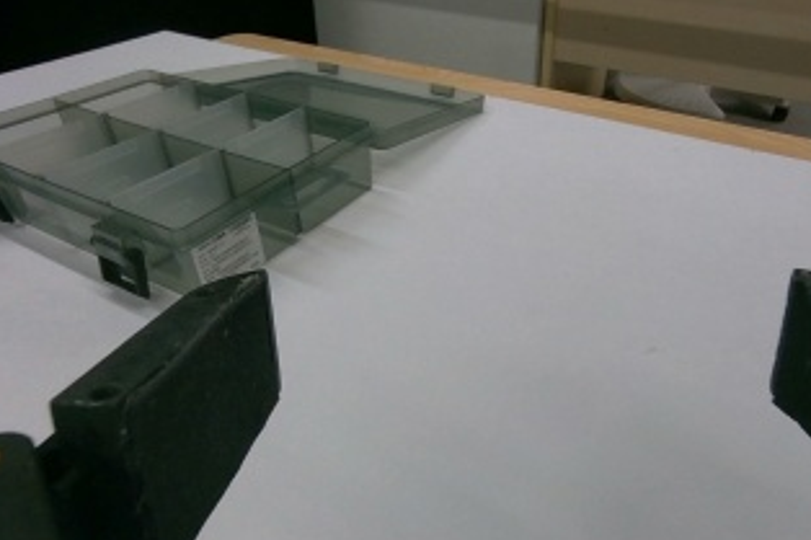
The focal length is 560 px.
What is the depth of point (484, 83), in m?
0.53
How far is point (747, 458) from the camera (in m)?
0.19
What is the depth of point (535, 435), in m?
0.19
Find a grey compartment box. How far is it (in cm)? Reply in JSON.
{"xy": [179, 171], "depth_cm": 26.6}
